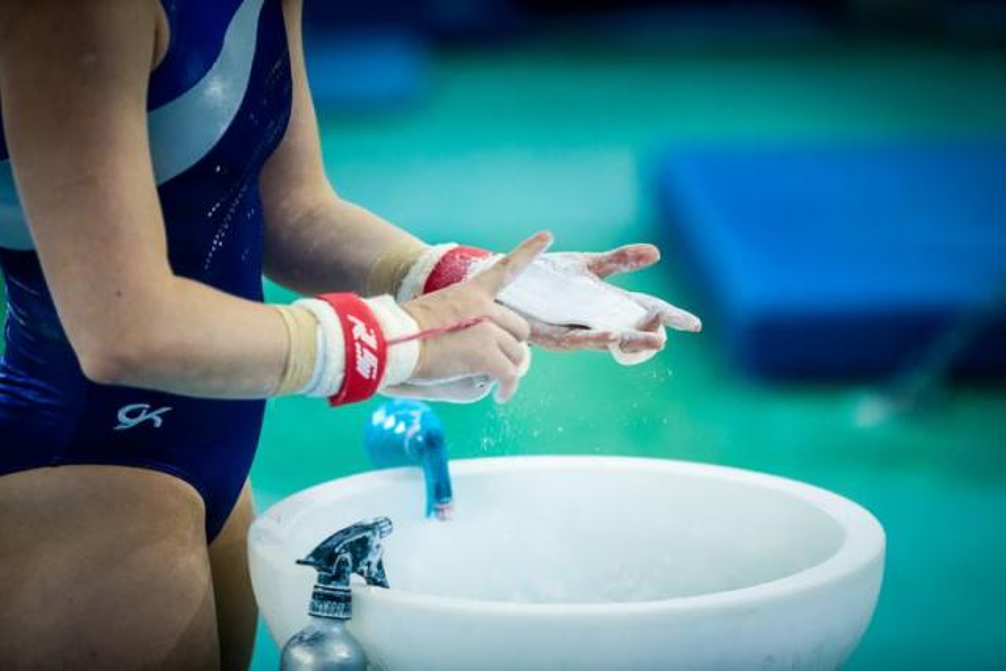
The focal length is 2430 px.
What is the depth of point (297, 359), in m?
1.763
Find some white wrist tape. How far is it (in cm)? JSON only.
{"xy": [326, 351], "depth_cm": 176.8}
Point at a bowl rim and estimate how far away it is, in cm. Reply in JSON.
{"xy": [800, 582], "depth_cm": 178.6}
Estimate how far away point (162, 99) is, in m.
1.802
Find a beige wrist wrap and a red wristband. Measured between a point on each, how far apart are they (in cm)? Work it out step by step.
Beige wrist wrap: at (297, 349), depth: about 176.2 cm
Red wristband: at (359, 348), depth: about 177.7 cm
Offset across the image: about 4.4 cm
Depth offset = 177.7 - 176.2 = 1.5 cm
Total distance = sqrt(offset across the image^2 + depth offset^2) = sqrt(4.4^2 + 1.5^2) = 4.6 cm
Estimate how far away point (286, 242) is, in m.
2.156
